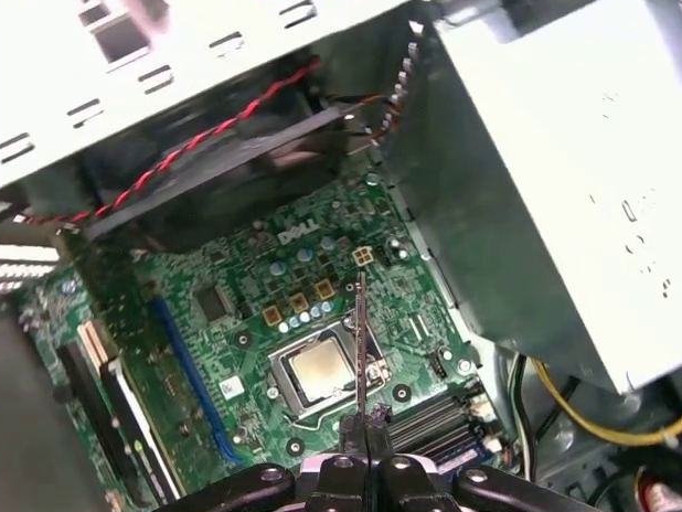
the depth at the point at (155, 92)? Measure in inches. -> ~4.8 in
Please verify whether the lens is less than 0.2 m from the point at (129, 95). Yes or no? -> yes
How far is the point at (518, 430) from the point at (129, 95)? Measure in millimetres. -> ~275 mm
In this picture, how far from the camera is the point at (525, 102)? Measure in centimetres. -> ~14.1 cm
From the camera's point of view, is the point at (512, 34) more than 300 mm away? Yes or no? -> no
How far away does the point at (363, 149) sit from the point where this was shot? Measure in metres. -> ~0.281 m
